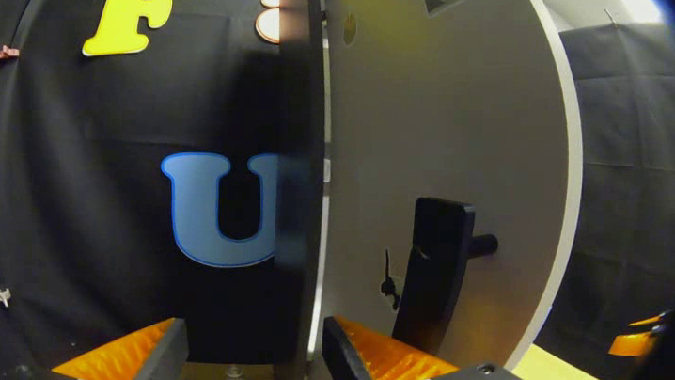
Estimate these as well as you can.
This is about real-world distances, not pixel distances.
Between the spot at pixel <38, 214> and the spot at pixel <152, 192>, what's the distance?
13 in
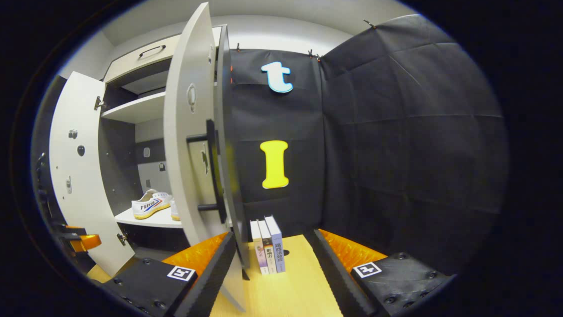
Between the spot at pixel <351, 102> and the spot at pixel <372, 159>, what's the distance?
15 in
